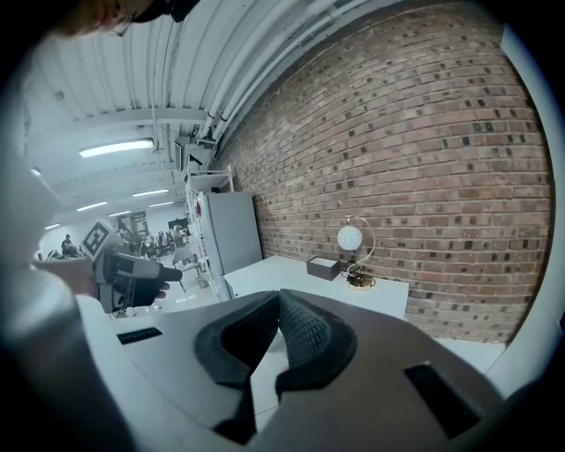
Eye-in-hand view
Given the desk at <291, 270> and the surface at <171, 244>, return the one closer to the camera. the desk at <291, 270>
